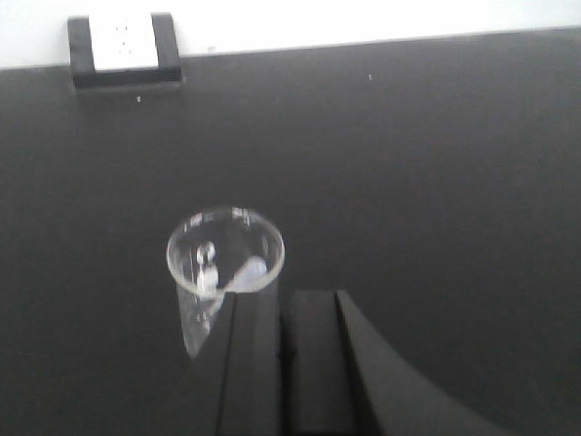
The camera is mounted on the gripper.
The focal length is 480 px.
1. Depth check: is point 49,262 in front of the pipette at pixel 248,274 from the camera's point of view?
No
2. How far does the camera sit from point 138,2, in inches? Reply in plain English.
The distance between the lens and point 138,2 is 27.0 in.
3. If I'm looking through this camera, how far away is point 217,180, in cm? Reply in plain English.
Relative to the camera, point 217,180 sits at a depth of 52.3 cm.
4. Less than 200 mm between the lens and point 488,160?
No
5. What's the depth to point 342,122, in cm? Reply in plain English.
Point 342,122 has a depth from the camera of 63.2 cm.
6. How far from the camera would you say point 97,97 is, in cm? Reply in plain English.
Point 97,97 is at a depth of 64.2 cm.
